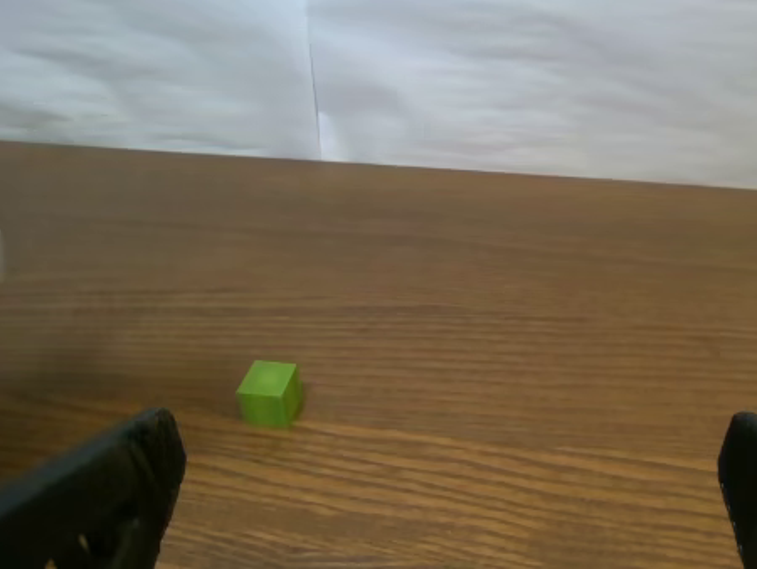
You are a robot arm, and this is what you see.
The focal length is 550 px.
Question: Could you tell me whether the green cube would fit into a gap 5 cm wide? Write 1 for yes and 0 for no.
Answer: 1

Question: Let me know the depth of the green cube. Tell me briefly.
Answer: The camera sees the green cube at a depth of 30.8 cm.

